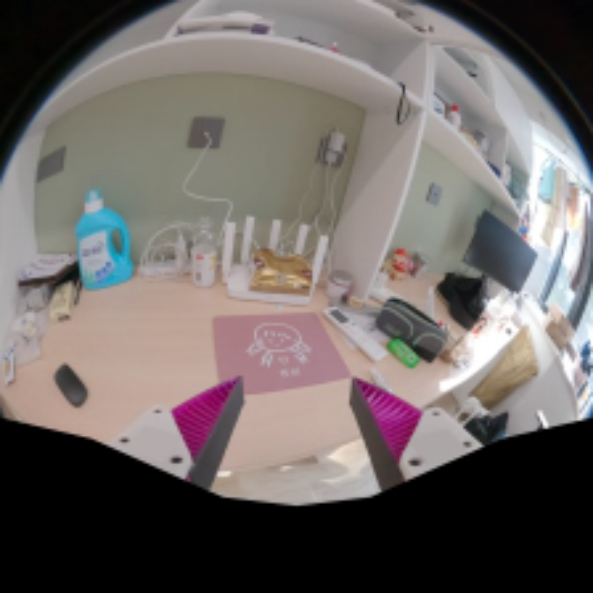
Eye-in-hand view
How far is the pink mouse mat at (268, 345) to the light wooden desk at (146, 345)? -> about 25.9 centimetres
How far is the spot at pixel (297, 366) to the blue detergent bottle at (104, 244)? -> about 56.9 centimetres
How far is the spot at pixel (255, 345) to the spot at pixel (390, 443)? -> about 41.0 centimetres
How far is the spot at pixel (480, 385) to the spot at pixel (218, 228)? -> about 199.6 centimetres
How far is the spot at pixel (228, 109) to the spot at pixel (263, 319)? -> about 57.3 centimetres
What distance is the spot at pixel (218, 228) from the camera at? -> about 64.7 centimetres
